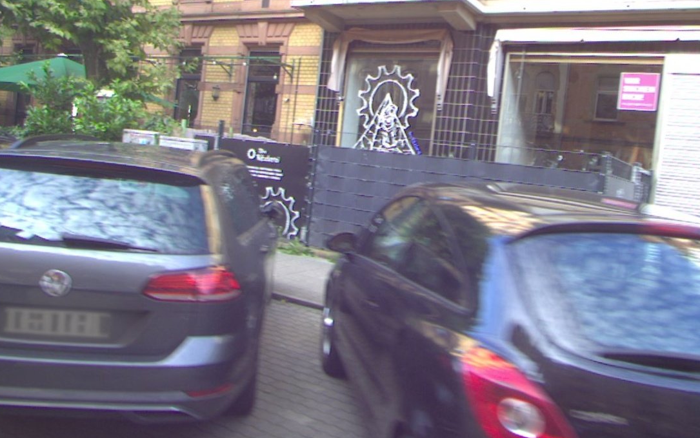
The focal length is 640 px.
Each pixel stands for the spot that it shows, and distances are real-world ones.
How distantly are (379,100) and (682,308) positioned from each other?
1324cm

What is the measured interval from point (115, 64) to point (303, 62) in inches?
152

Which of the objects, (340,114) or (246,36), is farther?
(246,36)

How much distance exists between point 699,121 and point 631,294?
828cm

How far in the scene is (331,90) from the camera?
13.3 metres

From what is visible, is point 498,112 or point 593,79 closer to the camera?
point 498,112

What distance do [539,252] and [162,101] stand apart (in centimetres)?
1474

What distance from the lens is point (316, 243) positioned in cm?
919

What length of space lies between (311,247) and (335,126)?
4.29 meters

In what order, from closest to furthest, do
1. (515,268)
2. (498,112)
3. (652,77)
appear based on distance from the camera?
(515,268), (652,77), (498,112)

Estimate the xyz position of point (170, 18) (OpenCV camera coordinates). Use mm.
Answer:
(-3623, -3898, 12909)

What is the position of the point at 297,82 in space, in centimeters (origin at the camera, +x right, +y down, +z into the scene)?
(-116, -292, 1407)

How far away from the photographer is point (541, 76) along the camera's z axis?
1314 centimetres

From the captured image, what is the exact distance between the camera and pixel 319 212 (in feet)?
30.2

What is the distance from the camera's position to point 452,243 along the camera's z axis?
7.96 ft

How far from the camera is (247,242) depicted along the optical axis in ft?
11.5

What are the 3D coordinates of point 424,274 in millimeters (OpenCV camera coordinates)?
(328, 233, 2797)

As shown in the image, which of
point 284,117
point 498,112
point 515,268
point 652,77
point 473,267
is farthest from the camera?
point 284,117

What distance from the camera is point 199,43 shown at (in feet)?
51.5

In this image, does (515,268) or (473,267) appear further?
(473,267)

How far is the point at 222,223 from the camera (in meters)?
3.22

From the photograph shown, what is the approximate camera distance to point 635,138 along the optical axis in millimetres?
15250

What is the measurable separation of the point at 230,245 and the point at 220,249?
0.24ft
